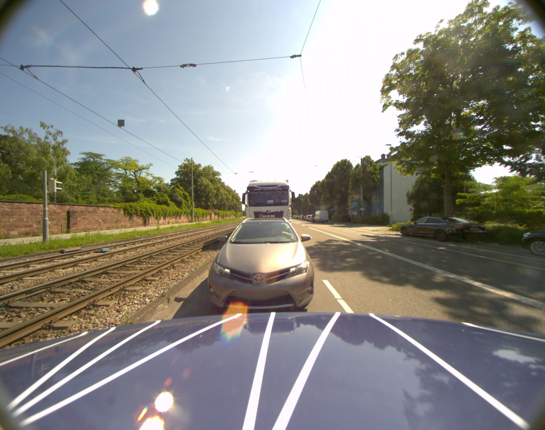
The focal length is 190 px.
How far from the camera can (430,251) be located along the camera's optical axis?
8.60 metres

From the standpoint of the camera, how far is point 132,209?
1926cm

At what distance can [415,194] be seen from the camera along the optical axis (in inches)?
800

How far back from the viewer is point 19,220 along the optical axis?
10.9 m

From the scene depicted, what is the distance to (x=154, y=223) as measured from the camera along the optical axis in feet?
75.4

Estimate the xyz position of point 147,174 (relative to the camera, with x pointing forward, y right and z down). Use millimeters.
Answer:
(38693, -25480, -8595)

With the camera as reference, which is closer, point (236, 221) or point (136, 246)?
point (136, 246)

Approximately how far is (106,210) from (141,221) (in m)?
4.38

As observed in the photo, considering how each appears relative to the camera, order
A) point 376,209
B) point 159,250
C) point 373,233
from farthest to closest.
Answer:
point 376,209 > point 373,233 > point 159,250

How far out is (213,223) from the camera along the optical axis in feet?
94.4

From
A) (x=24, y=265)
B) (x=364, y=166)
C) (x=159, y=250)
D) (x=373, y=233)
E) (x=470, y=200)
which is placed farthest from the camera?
(x=364, y=166)

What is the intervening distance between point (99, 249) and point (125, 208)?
11.2 metres

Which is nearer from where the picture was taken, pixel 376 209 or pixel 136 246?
pixel 136 246

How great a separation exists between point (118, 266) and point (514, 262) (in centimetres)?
1334

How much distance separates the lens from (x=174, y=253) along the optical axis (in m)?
8.80

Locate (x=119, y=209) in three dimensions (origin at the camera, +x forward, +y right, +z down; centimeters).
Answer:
(1789, -1441, -68)

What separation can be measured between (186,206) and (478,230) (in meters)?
33.3

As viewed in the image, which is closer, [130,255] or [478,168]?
[130,255]

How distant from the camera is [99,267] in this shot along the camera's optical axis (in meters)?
6.36

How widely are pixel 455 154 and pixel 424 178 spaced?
199 inches

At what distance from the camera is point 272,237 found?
4.69 m

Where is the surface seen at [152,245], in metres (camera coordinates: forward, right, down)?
(9.82, -6.22, 1.46)

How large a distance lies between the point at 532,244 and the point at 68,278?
15.5 metres
